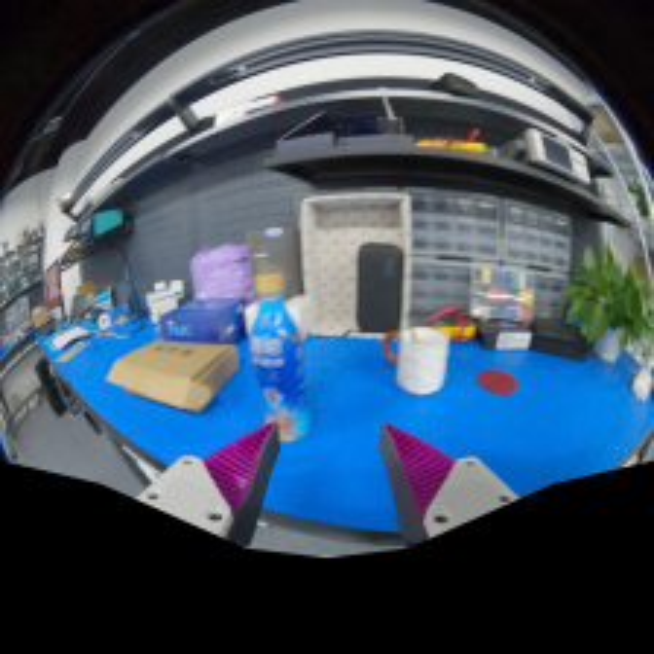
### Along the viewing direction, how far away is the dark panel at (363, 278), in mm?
562

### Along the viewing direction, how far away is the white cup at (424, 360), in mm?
337

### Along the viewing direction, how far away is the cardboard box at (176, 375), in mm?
321

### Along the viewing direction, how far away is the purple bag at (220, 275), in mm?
713

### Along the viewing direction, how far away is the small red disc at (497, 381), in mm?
355

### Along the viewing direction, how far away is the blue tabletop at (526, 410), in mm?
271

